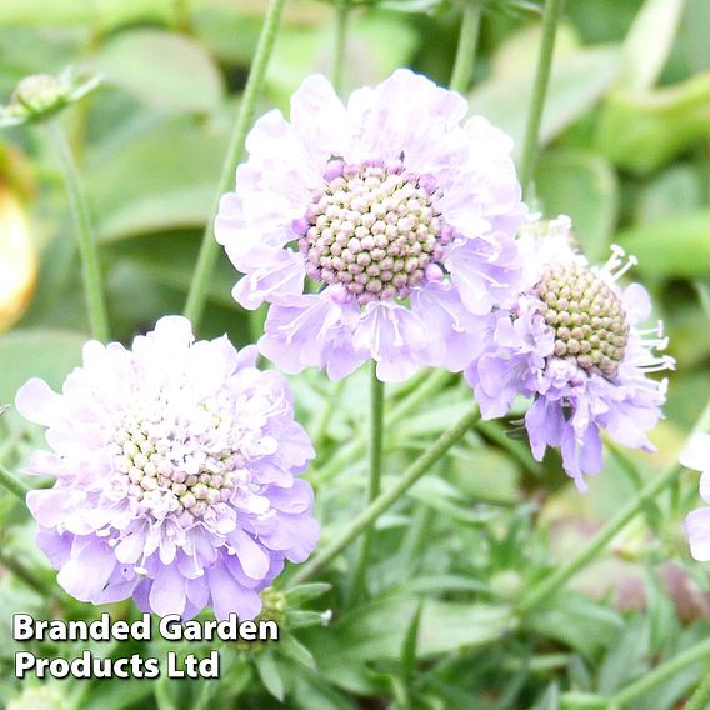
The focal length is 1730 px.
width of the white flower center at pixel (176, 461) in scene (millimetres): 24
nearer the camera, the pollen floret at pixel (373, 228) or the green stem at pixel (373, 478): pollen floret
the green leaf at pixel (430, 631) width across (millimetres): 12
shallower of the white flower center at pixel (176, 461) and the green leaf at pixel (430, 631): white flower center
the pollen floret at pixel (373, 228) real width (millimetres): 54
